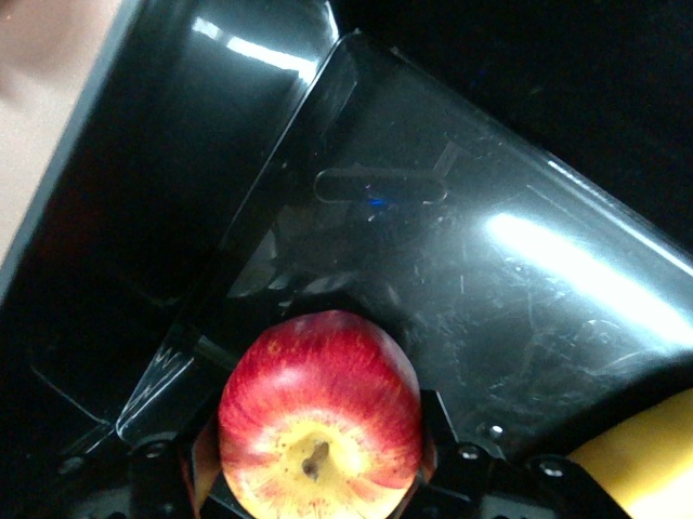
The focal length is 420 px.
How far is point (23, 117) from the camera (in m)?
0.18
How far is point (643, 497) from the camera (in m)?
0.15
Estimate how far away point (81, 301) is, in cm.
11.3
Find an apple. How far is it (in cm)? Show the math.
Position in the image: (321, 404)
Edges: (219, 414), (420, 414)
Span in pixels = 420 - 219 = 201 px
Real span ≈ 6.3 cm
Depth = focal length * real span / span in pixels = 420 * 6.3 / 201 = 13.2 cm
